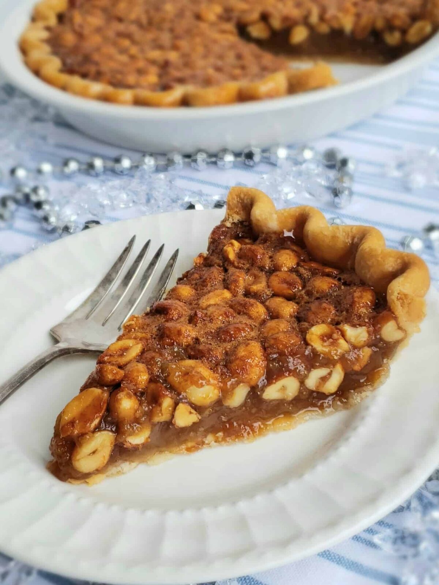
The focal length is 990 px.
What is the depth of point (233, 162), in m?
0.389
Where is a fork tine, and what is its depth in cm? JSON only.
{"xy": [102, 286], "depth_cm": 31.5}
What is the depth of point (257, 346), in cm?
27.6
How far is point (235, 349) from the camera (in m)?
0.277
